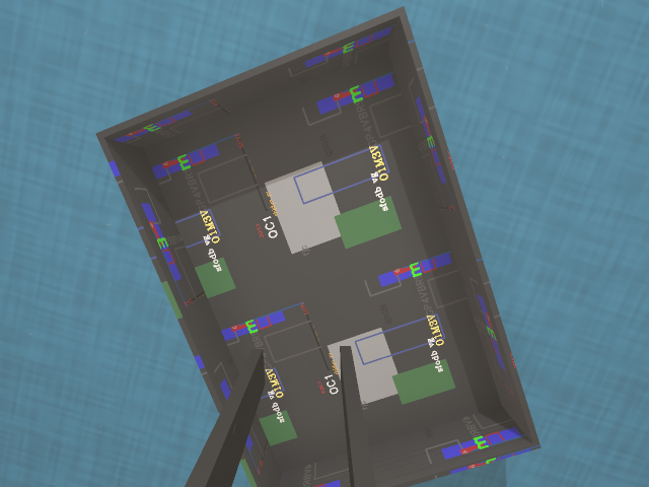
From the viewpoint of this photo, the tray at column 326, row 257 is 234 mm away.
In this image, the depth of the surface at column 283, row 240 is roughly 233 mm.
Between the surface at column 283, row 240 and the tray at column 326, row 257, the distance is 34 mm.
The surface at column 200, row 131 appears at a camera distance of 225 mm.
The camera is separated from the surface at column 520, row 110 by 219 mm.
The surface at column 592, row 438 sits 250 mm from the camera.
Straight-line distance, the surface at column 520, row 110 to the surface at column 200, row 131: 227 mm.
